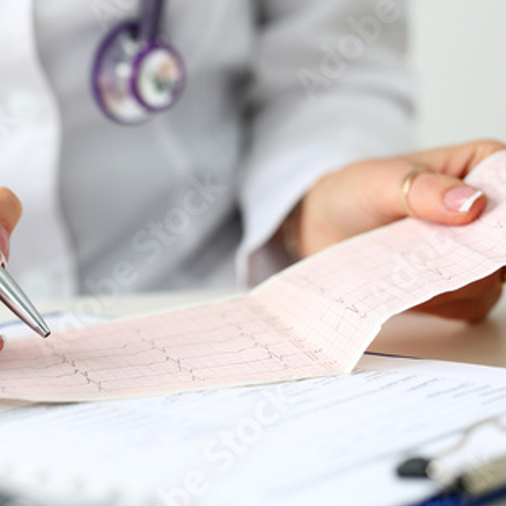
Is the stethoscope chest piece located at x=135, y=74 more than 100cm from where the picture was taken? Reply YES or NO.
NO
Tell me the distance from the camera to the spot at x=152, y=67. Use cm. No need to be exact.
64
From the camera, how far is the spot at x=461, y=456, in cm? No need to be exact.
34
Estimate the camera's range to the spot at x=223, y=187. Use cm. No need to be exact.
74
